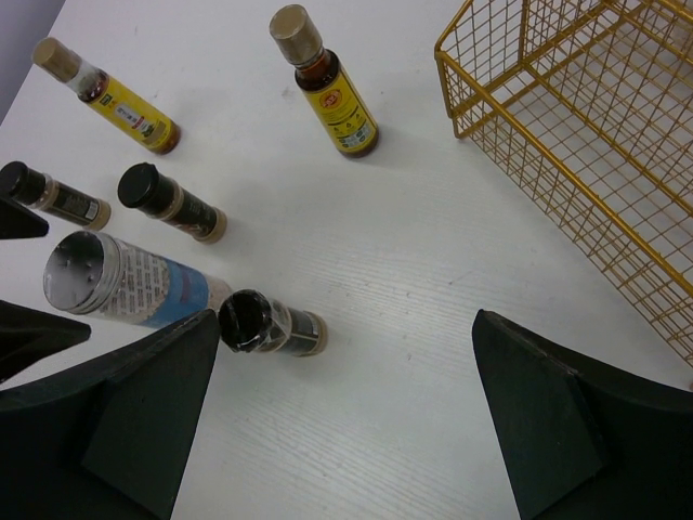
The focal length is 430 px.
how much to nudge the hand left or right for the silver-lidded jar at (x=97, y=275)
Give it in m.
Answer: left by 0.16
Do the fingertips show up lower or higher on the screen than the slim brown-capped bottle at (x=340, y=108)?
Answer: lower
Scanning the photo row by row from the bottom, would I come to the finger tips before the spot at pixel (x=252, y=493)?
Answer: no
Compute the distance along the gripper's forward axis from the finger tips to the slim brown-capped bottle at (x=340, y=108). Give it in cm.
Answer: 23
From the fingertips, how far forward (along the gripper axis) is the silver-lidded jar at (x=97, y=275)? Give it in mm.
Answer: 90
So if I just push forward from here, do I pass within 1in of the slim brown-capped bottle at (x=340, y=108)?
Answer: no
